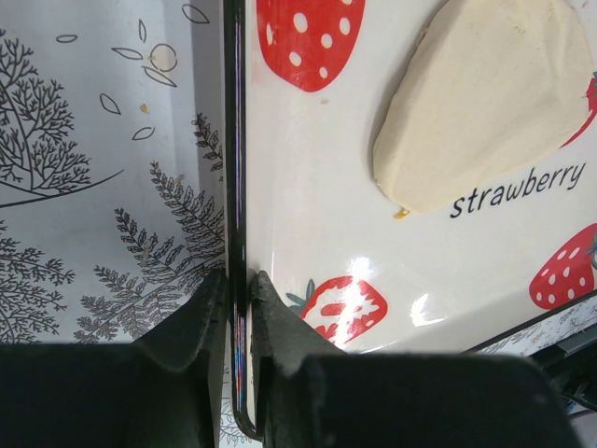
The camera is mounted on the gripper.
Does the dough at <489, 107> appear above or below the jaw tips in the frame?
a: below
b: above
b
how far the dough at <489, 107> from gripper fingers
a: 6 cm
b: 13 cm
b
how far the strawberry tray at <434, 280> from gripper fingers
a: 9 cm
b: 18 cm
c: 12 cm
c
